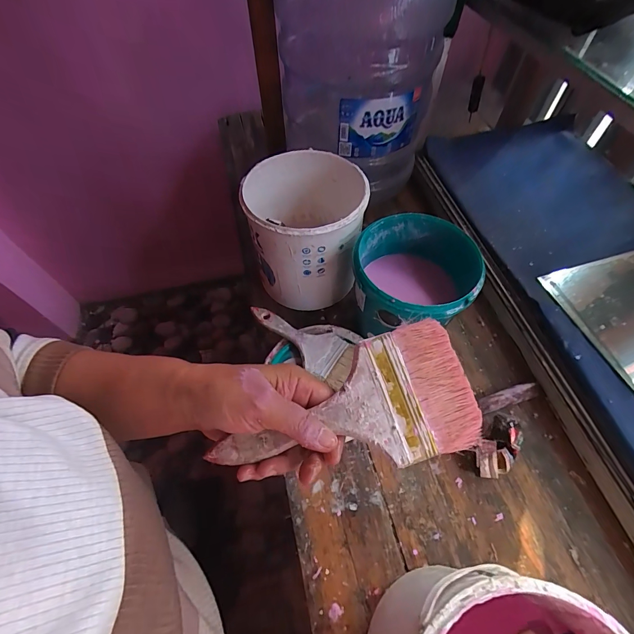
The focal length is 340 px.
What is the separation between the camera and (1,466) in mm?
179

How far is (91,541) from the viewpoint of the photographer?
18.6 centimetres

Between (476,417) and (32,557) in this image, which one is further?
(476,417)

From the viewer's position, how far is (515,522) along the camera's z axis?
16.46 inches

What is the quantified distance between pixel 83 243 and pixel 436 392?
1528 millimetres

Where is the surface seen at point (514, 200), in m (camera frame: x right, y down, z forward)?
(0.404, -0.238, 0.693)

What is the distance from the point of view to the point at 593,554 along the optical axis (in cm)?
39.8

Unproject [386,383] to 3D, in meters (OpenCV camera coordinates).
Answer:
(0.053, 0.050, 0.257)

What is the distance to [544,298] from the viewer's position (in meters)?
0.530

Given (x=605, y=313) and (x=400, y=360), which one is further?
(x=605, y=313)

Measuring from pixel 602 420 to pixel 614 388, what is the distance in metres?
0.054

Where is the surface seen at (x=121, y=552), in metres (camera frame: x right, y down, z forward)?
(-0.110, 0.133, 0.191)

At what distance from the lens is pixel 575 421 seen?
44.6 cm

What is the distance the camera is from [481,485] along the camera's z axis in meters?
0.440

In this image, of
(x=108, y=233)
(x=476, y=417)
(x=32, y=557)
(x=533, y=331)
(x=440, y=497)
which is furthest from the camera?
(x=108, y=233)

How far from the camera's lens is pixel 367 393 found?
0.837 ft

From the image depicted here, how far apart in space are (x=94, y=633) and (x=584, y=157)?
1065mm

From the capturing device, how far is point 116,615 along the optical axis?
0.577 feet

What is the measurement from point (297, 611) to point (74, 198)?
1.508m

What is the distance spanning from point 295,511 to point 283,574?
711 millimetres

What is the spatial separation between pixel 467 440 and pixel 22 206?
1.716m

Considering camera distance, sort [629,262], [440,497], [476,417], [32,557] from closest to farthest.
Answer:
[32,557] → [476,417] → [440,497] → [629,262]
